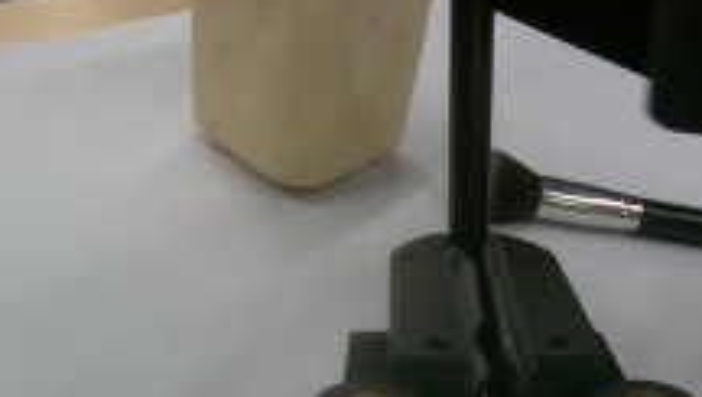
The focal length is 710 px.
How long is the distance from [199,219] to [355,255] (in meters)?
0.065

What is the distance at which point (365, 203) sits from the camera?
1.036 ft

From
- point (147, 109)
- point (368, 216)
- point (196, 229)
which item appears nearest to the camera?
point (196, 229)

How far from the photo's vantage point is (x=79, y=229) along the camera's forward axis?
0.274m

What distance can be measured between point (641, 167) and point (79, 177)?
288 millimetres

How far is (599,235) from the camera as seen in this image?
323 millimetres

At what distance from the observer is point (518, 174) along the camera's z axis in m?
0.312

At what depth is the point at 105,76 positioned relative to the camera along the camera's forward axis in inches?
14.66

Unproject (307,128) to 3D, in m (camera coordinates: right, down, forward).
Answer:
(-0.017, -0.028, 0.292)

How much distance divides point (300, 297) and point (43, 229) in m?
0.100

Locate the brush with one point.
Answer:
(472, 73)

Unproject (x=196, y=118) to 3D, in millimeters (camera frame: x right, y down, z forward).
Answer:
(-69, -35, 327)

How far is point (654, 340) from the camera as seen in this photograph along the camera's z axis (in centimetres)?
26.8

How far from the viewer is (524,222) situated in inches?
12.65

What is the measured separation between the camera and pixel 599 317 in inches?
10.81

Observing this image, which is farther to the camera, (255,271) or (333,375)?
(255,271)

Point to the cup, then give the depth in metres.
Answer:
(310, 21), 0.265 metres

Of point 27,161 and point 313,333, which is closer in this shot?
point 313,333

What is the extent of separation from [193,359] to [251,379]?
2.0 cm
